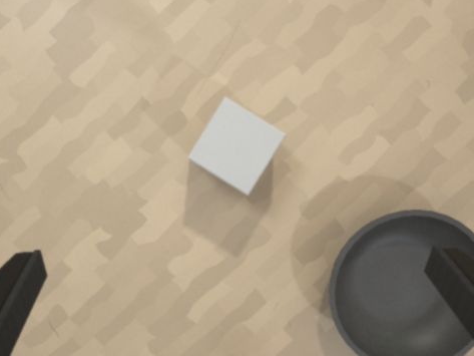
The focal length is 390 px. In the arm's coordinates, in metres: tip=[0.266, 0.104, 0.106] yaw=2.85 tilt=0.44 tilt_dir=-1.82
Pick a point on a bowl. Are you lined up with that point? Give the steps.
Bowl: at (397, 287)
Going straight down, the gripper lands at: (220, 202)
Error right in the picture: about 0.095 m
Error up in the picture: about -0.047 m
Picture right, in the arm's axes = (cos(yaw), sin(yaw)) = (cos(2.85), sin(2.85)) = (-0.958, 0.287)
Picture up, in the arm's axes = (-sin(yaw), cos(yaw)) = (-0.287, -0.958)
Move = error right * picture right + error up * picture up = 0.095 * (-0.958, 0.287) + (-0.047) * (-0.287, -0.958) = (-0.078, 0.072) m
Target = tip + move = (0.266, 0.104) + (-0.078, 0.072) = (0.188, 0.176) m
Length of the move = sqrt((-0.078)^2 + 0.072^2) = 0.106 m
Lined up (within 0.02 m)? 0.106 >= 0.02, so no
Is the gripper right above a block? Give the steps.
Block: at (237, 145)
Going straight down, the gripper lands at: (220, 202)
Error right in the picture: about 0.007 m
Error up in the picture: about 0.030 m
Picture right, in the arm's axes = (cos(yaw), sin(yaw)) = (cos(2.85), sin(2.85)) = (-0.958, 0.287)
Picture up, in the arm's axes = (-sin(yaw), cos(yaw)) = (-0.287, -0.958)
Move = error right * picture right + error up * picture up = 0.007 * (-0.958, 0.287) + 0.030 * (-0.287, -0.958) = (-0.015, -0.027) m
Target = tip + move = (0.266, 0.104) + (-0.015, -0.027) = (0.251, 0.077) m
Length of the move = sqrt((-0.015)^2 + (-0.027)^2) = 0.031 m
Lined up (within 0.02 m)? 0.031 >= 0.02, so no
